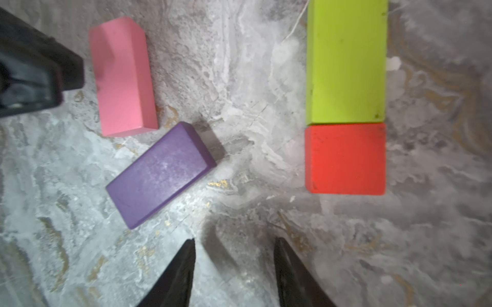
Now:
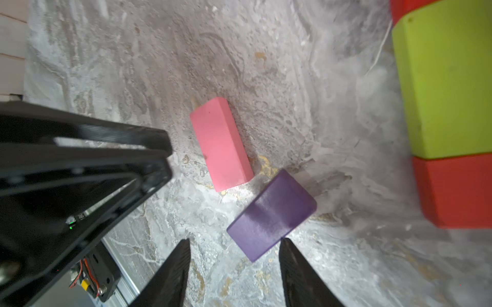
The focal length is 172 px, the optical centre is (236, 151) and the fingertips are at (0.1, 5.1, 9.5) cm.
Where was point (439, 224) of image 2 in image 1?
[312, 189]
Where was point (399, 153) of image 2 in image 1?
[296, 124]
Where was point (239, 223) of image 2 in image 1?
[122, 178]
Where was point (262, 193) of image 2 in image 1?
[157, 143]
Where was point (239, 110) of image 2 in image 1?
[157, 48]
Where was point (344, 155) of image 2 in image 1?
[251, 118]
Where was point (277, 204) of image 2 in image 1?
[171, 157]
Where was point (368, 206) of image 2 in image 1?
[263, 174]
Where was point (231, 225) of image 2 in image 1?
[113, 181]
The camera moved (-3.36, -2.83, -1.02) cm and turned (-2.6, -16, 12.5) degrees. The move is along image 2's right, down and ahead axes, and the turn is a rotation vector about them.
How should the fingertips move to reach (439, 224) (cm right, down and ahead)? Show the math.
In image 1: (312, 189)
Lens distortion: small
Without the rotation = (312, 189) rotated by (2.6, 16, -12.5) degrees = (386, 161)
Disparity in y = 161 − 224 = -63 px
Pixels from centre = 161 − 151 = 10 px
Depth = (focal length × move down − pixels from centre × move ahead) / disparity = (172 × (-2.83) − 10 × (-1.02)) / (-63) = (-486.76 − (-10.2)) / (-63) = -476.56 / (-63) = 7.6 cm
Right of the camera ≈ 9.0 cm
Down from the camera ≈ 3.0 cm
From the fingertips = (right, down, depth) − fingertips = (9.0, 3.0, 7.6) − (0.1, 5.1, 9.5) = (8.9, -2.1, -1.9) cm
Between the fingers? no
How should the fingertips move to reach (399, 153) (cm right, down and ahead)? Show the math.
In image 1: (296, 124)
Lens distortion: small
Without the rotation = (296, 124) rotated by (2.6, 16, -12.5) degrees = (348, 91)
Disparity in y = 91 − 153 = -62 px
Pixels from centre = 91 − 151 = -60 px
Depth = (focal length × move down − pixels from centre × move ahead) / disparity = (172 × (-2.83) − (-60) × (-1.02)) / (-62) = (-486.76 − 61.2) / (-62) = -547.96 / (-62) = 8.8 cm
Right of the camera = (x − centre x) × depth / focal length = (399 − 236) × 8.8 / 172 = 8.3 cm
Down from the camera = (y − centre y) × depth / focal length = (153 − 151) × 8.8 / 172 = 0.1 cm
From the fingertips = (right, down, depth) − fingertips = (8.3, 0.1, 8.8) − (0.1, 5.1, 9.5) = (8.2, -5.0, -0.7) cm
Between the fingers? no
